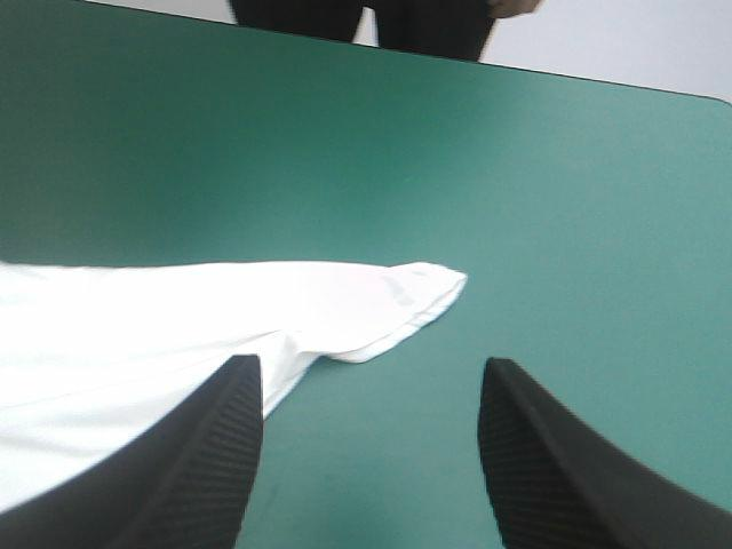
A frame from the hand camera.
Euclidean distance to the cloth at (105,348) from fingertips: 34.8 centimeters.
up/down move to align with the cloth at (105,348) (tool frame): Down by 14.0 centimeters.
